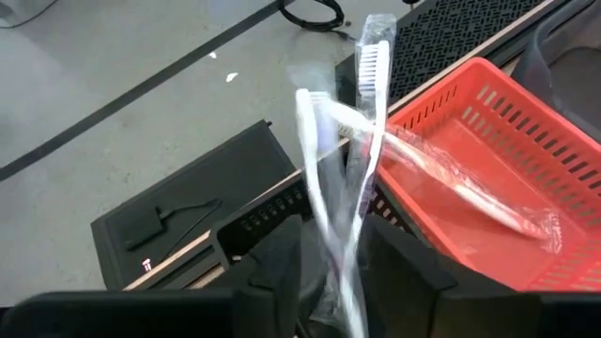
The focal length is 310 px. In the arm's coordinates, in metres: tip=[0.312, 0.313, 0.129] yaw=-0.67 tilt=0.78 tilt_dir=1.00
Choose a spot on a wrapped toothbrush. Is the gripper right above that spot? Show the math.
Wrapped toothbrush: at (329, 207)
Going straight down, the gripper lands at: (333, 257)
Offset right in the picture ≈ -0.002 m
Offset up in the picture ≈ 0.028 m
Picture right, in the arm's axes = (cos(yaw), sin(yaw)) = (cos(-0.67), sin(-0.67)) = (0.784, -0.621)
Picture up, in the arm's axes = (-sin(yaw), cos(yaw)) = (0.621, 0.784)
Move = offset right × picture right + offset up × picture up = -0.002 × (0.784, -0.621) + 0.028 × (0.621, 0.784) = (0.016, 0.023) m
Target = tip + move = (0.312, 0.313) + (0.016, 0.023) = (0.328, 0.336) m
Distance to move = √(0.016² + 0.023²) = 0.028 m
Lined up (within 0.02 m)? 0.028 ≥ 0.02, so no
